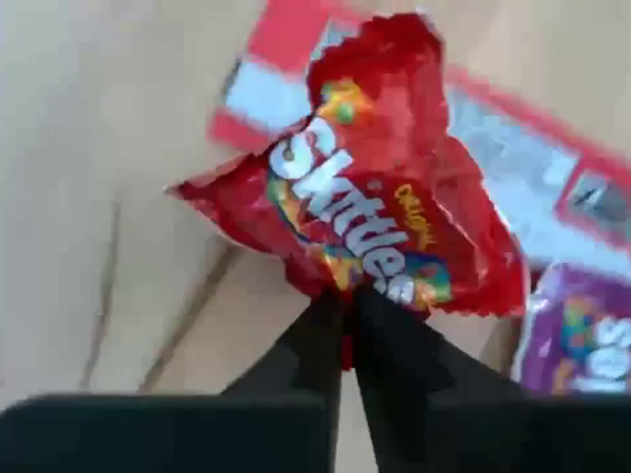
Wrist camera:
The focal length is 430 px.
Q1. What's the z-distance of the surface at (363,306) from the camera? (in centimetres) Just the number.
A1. 9.2

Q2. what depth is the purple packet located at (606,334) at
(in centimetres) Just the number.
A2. 13.6

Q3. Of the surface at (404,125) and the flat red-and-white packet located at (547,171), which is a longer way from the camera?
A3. flat red-and-white packet located at (547,171)

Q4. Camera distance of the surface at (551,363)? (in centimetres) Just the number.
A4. 13.4

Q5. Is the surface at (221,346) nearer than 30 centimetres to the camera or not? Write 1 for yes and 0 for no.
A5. 1

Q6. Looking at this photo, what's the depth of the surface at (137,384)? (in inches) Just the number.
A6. 4.9

